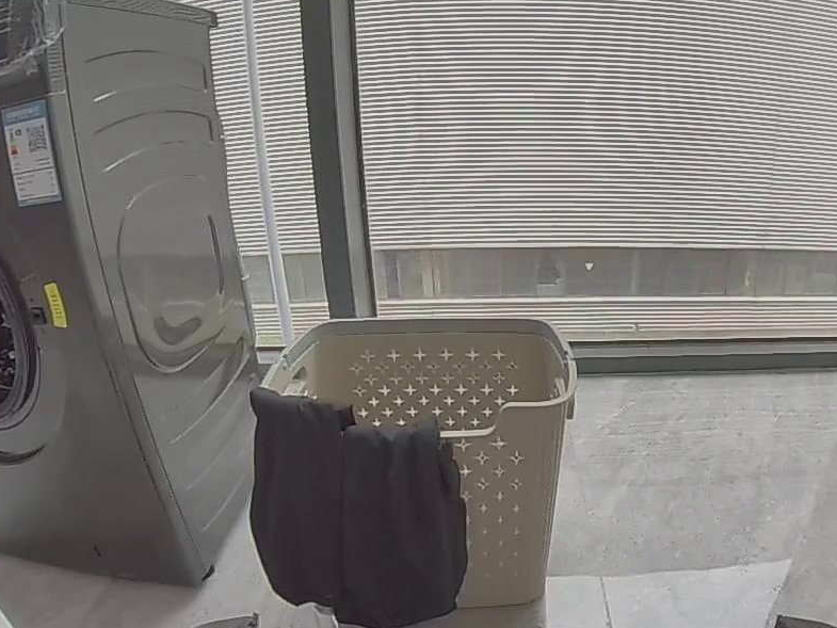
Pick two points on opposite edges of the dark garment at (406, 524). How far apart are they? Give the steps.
Real size ≈ 14.0 cm
Opposite edges: (343, 521), (466, 527)
Apparent size = sqrt((466 - 343)^2 + (527 - 521)^2) = 123 px
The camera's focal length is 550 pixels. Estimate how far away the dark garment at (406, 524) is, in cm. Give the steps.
Depth = focal length * real size / apparent size = 550 * 14.0 / 123 = 62.6 cm
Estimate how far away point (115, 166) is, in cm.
56.0
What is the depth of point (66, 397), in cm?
59.1
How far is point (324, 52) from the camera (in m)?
0.991
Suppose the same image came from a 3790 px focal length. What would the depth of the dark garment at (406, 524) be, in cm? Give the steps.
Depth = focal length * real size / apparent size = 3790 * 14.0 / 123 = 431.4 cm
